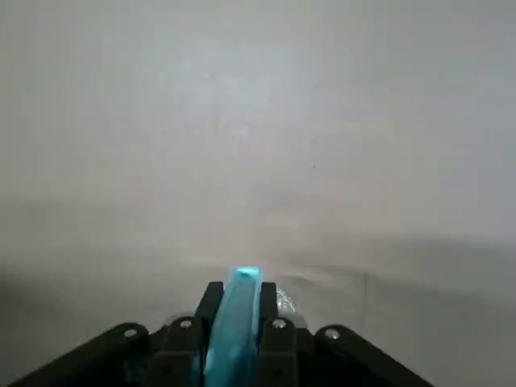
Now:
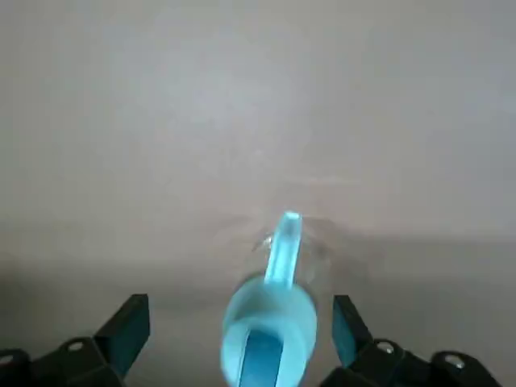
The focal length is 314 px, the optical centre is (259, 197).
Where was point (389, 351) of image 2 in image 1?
on the gripper
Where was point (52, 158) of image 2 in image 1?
[33, 127]
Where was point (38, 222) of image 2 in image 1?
[18, 195]
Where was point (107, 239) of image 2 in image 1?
[87, 217]
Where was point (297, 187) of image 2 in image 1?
[291, 167]
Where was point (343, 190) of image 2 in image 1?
[345, 172]
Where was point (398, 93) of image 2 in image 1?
[415, 59]
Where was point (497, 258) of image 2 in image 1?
out of view
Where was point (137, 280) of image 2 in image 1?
[117, 263]
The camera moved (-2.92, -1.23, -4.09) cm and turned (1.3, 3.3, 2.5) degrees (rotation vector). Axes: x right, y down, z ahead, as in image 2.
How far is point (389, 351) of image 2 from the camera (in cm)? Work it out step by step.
Match in image 1: it moves with the camera, so can't triangulate
Depth ≈ 9.2 cm
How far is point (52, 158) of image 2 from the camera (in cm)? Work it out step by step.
Match in image 1: (33, 127)
Lens distortion: small
Without the rotation = (33, 127) rotated by (-1.3, -3.3, -2.5) degrees = (3, 142)
Parallax in x = 3 - 52 = -49 px
Pixels from centre = 3 - 259 = -256 px
Depth = (focal length * move right - pixels from centre * move ahead) / parallax = (314 * (-2.92) - (-256) * (-4.09)) / (-49) = (-916.88 - 1047.04) / (-49) = -1963.92 / (-49) = 40.1 cm
